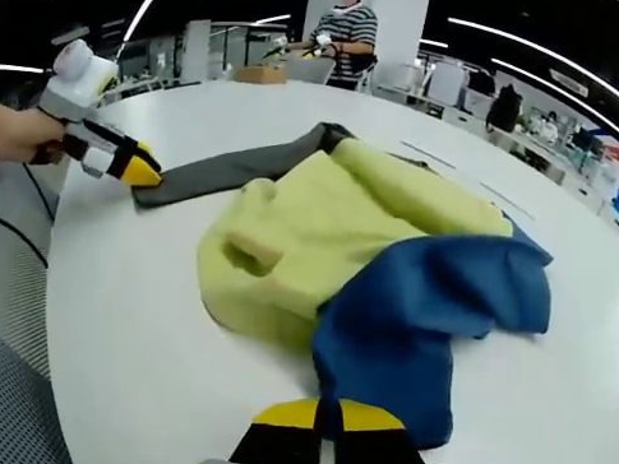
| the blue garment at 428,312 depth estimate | 12.7 cm |
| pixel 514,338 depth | 13.9 cm |
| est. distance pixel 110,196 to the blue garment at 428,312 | 32.9 cm |
